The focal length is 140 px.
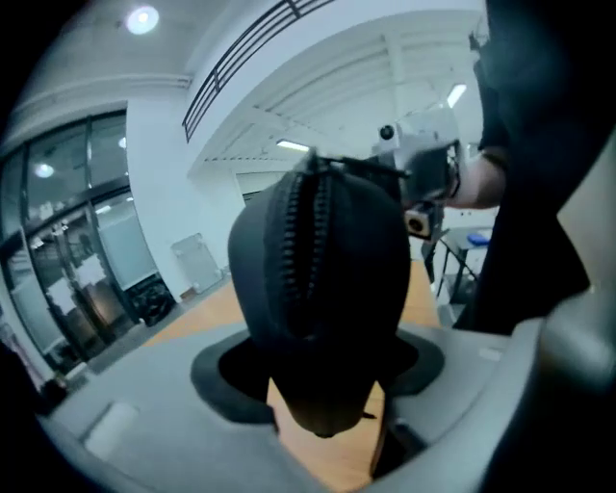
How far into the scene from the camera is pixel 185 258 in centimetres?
217.5

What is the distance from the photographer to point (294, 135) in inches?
99.24

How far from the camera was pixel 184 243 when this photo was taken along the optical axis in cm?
218.5

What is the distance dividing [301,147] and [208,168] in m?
2.088

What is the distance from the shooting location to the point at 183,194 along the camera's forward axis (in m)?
2.159

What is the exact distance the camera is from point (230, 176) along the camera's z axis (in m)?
3.005

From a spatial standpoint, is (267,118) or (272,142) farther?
(272,142)

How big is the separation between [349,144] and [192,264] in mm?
5044

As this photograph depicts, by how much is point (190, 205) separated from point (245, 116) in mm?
1983

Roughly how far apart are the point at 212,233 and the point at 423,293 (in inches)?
133.46

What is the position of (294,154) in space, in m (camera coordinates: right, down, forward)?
(-0.601, -2.682, 3.897)

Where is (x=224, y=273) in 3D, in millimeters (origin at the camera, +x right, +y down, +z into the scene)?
(-1883, 626, 2739)

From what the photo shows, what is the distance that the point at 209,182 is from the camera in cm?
258.6

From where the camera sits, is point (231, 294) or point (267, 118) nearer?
point (231, 294)

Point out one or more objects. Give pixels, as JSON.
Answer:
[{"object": "case", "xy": [321, 289]}]

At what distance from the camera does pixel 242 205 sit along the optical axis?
10.853ft

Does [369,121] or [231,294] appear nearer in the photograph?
[231,294]

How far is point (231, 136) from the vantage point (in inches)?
78.96
